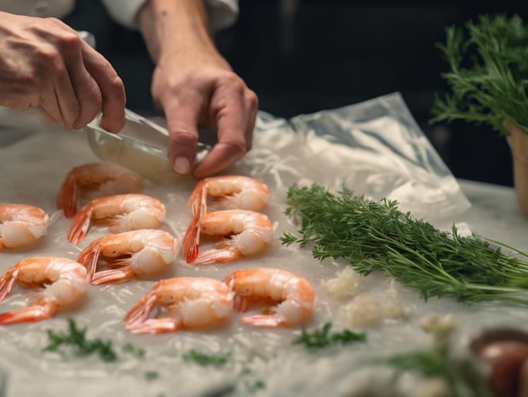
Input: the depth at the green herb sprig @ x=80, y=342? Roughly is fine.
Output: 797 millimetres.
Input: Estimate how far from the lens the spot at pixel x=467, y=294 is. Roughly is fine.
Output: 847 millimetres.
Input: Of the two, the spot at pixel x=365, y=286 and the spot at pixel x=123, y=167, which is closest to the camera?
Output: The spot at pixel x=365, y=286.
